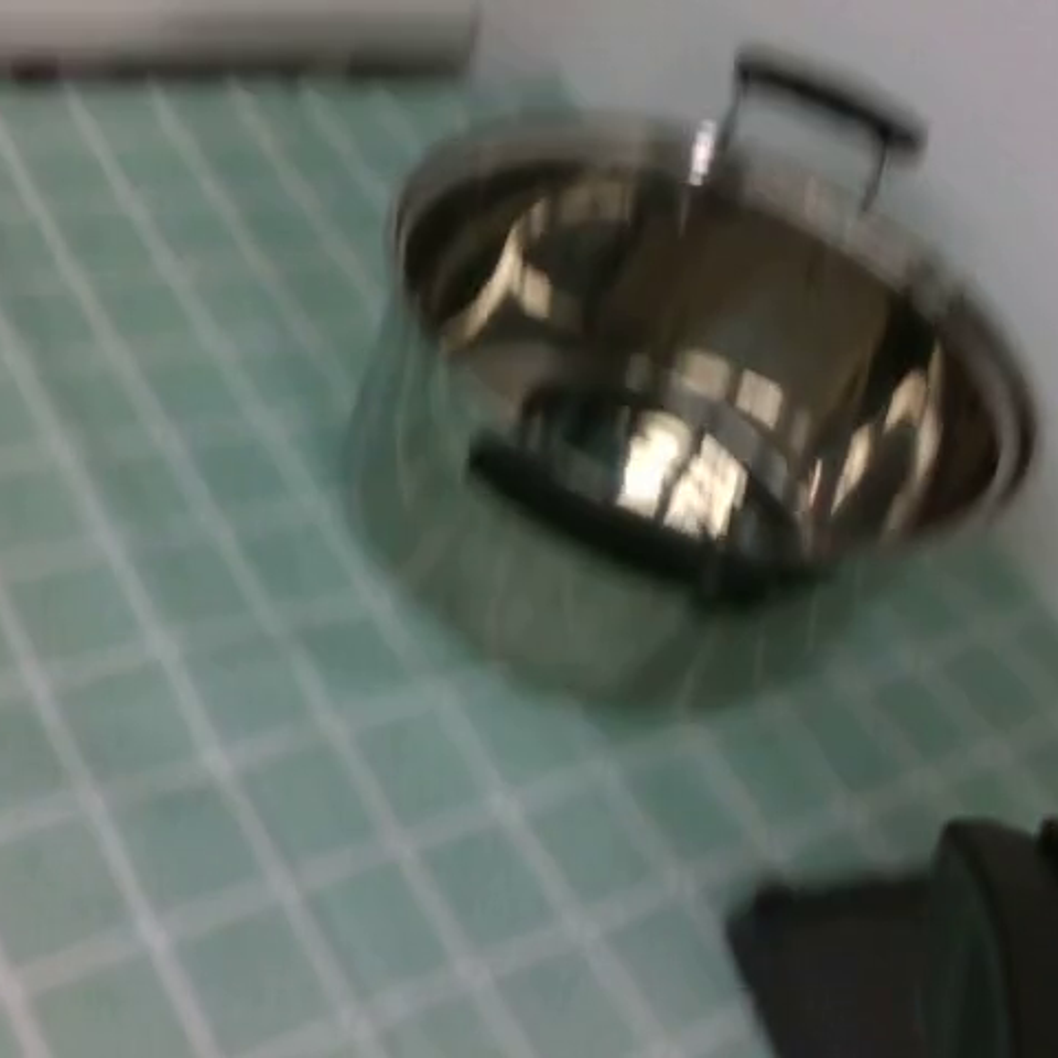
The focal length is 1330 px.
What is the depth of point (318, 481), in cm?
52.2
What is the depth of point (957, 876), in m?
0.11
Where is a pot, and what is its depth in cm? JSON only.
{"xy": [677, 386], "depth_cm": 57.1}
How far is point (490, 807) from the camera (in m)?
0.44
